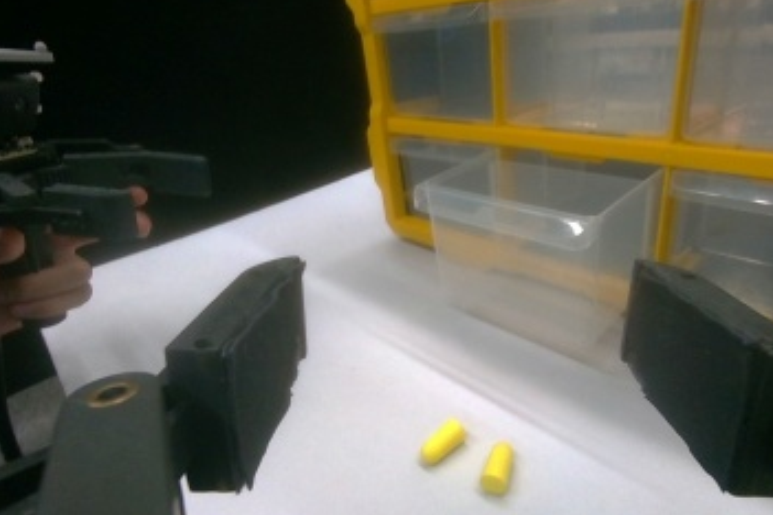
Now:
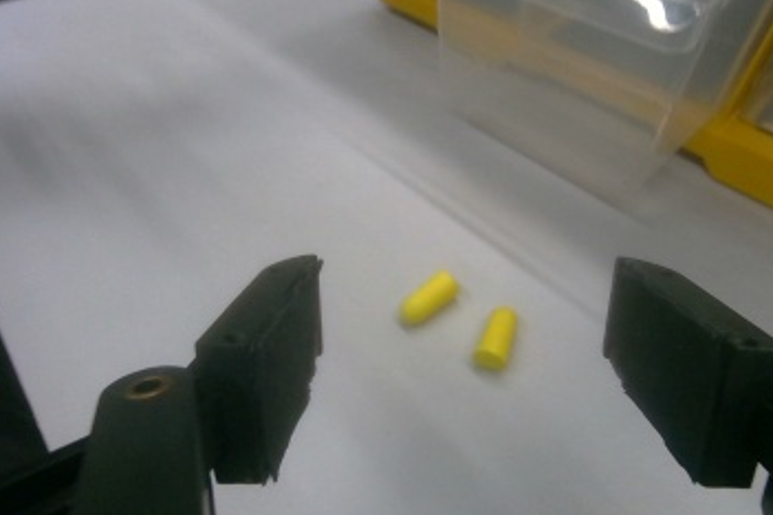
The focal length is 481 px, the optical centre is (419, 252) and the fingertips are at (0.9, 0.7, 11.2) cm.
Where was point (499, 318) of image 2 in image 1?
[498, 449]
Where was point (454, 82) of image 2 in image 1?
[452, 283]
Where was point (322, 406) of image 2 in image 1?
out of view
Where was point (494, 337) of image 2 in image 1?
[495, 465]
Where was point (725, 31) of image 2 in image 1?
[615, 234]
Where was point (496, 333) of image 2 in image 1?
[497, 461]
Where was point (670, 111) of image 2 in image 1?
[596, 285]
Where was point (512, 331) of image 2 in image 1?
[509, 459]
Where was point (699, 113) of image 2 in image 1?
[622, 284]
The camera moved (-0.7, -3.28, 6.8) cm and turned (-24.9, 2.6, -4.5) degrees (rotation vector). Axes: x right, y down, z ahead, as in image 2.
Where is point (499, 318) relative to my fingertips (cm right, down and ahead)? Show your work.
Match in image 1: (498, 449)
Lens distortion: small
Without the rotation = (498, 449) rotated by (24.9, -2.6, 4.5) degrees = (464, 234)
Parallax in y = 234 - 318 = -84 px
Pixels from centre = 234 - 252 = -18 px
Depth = (focal length · move down - pixels from centre · move ahead) / parallax = (481 · (-3.28) - (-18) · 6.8) / (-84) = (-1577.68 - (-122.4)) / (-84) = -1455.28 / (-84) = 17.3 cm
Right of the camera = (x - centre x) · depth / focal length = (499 - 419) · 17.3 / 481 = 2.9 cm
Down from the camera = (y - centre y) · depth / focal length = (318 - 252) · 17.3 / 481 = 2.4 cm
From the fingertips = (right, down, depth) - fingertips = (2.9, 2.4, 17.3) - (0.9, 0.7, 11.2) = (2.0, 1.7, 6.1) cm
If I closed now, would that point be between the fingertips? no
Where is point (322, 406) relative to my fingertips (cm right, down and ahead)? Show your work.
Match in image 1: out of view, so can't triangulate
Depth by eye ≈ 17.0 cm
Right of the camera = (x - centre x) · depth / focal length = (322 - 419) · 17.0 / 481 = -3.4 cm
Down from the camera = (y - centre y) · depth / focal length = (406 - 252) · 17.0 / 481 = 5.4 cm
From the fingertips = (right, down, depth) - fingertips = (-3.4, 5.4, 17.0) - (0.9, 0.7, 11.2) = (-4.3, 4.7, 5.8) cm
If I closed now, would that point be between the fingertips? no
